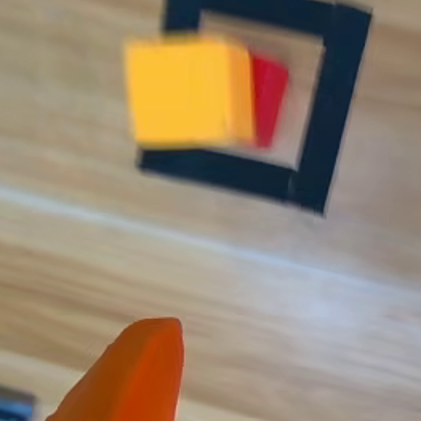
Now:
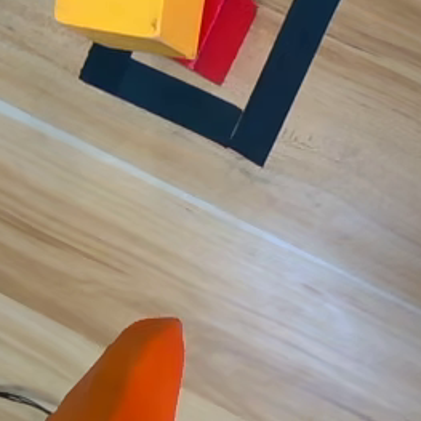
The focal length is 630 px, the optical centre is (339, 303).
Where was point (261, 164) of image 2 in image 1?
[321, 213]
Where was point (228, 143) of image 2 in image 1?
[287, 201]
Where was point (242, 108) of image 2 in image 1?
[293, 167]
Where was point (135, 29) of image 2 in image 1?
[205, 132]
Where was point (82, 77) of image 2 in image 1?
[140, 169]
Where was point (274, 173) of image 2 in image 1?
[334, 219]
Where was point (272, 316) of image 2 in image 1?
[359, 348]
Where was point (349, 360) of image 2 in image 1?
out of view
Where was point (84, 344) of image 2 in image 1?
[191, 408]
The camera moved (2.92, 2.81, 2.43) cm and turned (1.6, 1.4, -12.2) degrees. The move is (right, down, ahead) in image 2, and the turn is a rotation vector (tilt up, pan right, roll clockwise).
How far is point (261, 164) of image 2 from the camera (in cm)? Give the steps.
Match in image 1: (321, 213)
Lens distortion: small
With the camera's turn undone = (321, 213) rotated by (-1.6, -1.4, 12.2) degrees = (323, 227)
Disparity in y = 227 - 164 = 63 px
Pixels from centre = 227 - 303 = -76 px
Depth = (focal length * move down - pixels from centre * move ahead) / disparity = (630 * 2.81 - (-76) * 2.43) / 63 = (1770.3 - (-184.68)) / 63 = 1954.98 / 63 = 31.0 cm
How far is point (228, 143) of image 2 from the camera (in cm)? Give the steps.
Match in image 1: (287, 201)
Lens distortion: small
With the camera's turn undone = (287, 201) rotated by (-1.6, -1.4, 12.2) degrees = (293, 208)
Disparity in x = 293 - 228 = 65 px
Pixels from centre = 293 - 339 = -46 px
Depth = (focal length * move right - pixels from centre * move ahead) / disparity = (630 * 2.92 - (-46) * 2.43) / 65 = (1839.6 - (-111.78)) / 65 = 1951.38 / 65 = 30.0 cm
